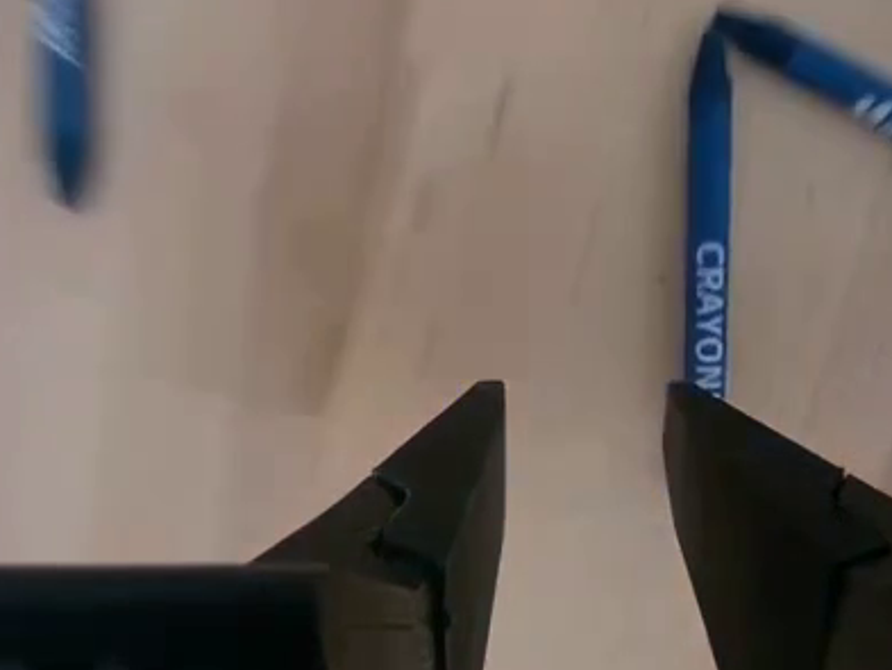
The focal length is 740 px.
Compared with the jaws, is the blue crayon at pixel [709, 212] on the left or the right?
Right
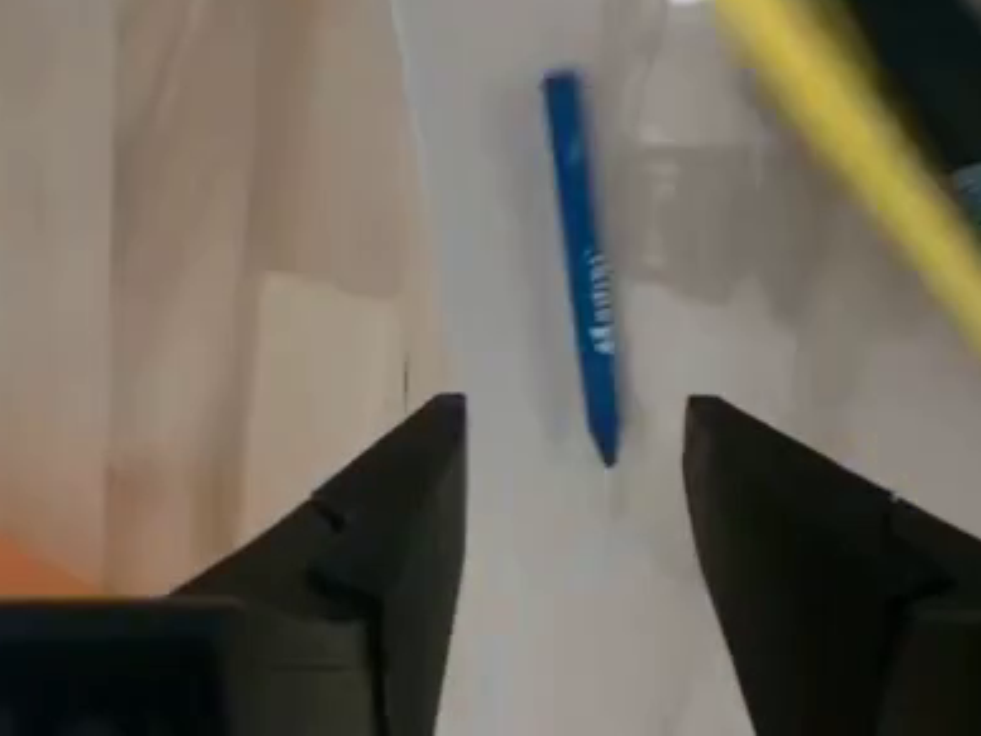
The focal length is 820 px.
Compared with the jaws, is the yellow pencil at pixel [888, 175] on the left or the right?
Right
